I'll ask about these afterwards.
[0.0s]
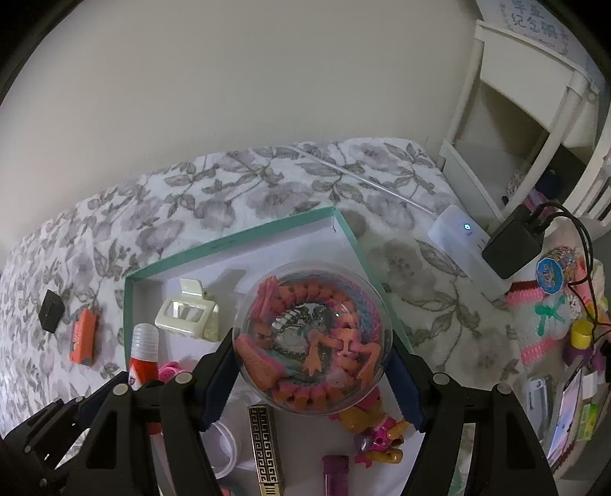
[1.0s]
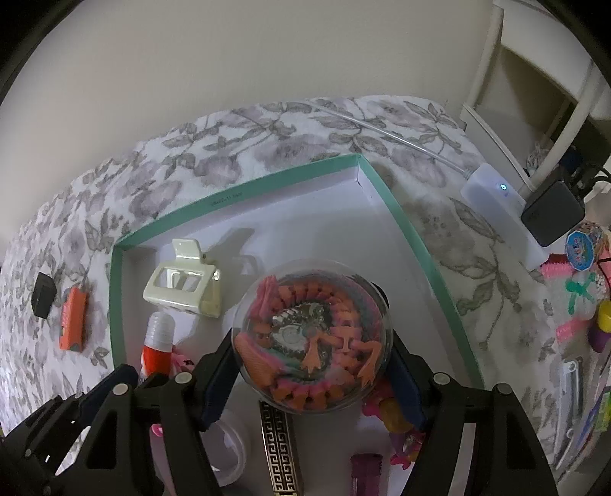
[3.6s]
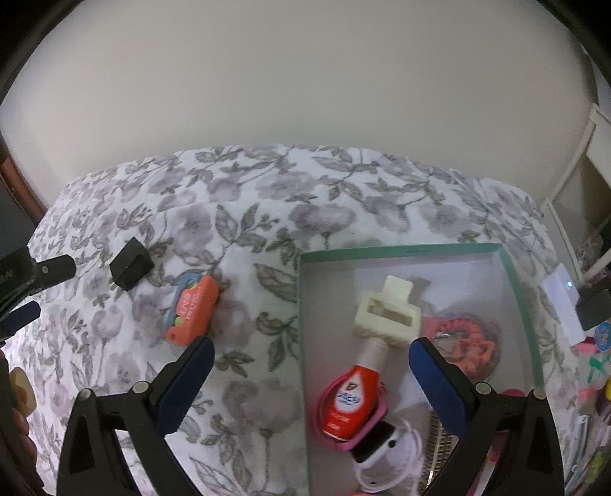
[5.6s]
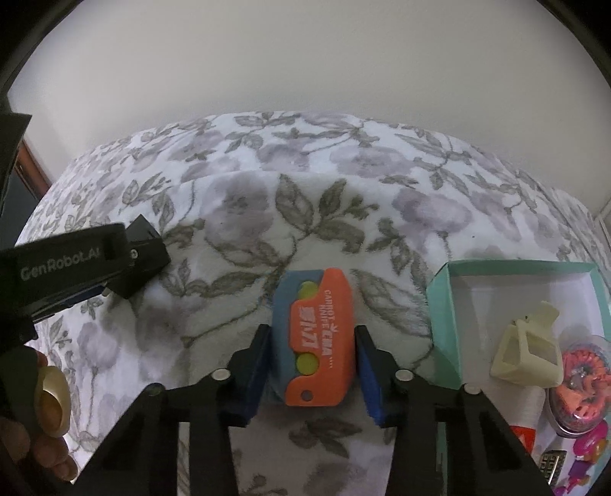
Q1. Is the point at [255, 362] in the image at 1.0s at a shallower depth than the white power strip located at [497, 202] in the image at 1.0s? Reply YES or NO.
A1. YES.

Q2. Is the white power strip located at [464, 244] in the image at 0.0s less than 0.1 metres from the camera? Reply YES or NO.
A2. NO.

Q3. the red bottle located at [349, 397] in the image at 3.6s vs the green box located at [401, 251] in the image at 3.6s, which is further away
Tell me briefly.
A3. The green box is more distant.

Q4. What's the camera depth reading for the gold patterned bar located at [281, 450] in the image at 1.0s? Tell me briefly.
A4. Roughly 0.106 metres.

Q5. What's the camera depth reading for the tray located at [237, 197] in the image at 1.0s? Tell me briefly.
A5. Its depth is about 0.180 metres.

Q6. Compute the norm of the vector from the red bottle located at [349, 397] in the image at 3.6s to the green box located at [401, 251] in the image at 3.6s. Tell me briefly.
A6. About 0.140 metres apart.

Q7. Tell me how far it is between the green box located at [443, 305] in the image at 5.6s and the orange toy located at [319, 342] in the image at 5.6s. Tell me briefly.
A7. Just about 0.068 metres.

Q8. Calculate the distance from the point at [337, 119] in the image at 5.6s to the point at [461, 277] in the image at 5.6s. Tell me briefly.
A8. Approximately 0.238 metres.

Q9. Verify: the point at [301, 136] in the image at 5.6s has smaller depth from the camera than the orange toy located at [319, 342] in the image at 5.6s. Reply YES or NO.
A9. NO.

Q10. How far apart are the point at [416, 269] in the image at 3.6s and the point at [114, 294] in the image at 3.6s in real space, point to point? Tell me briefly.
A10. Estimated: 0.361 metres.

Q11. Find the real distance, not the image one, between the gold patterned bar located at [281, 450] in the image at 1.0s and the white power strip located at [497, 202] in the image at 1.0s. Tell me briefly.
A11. ~0.267 metres

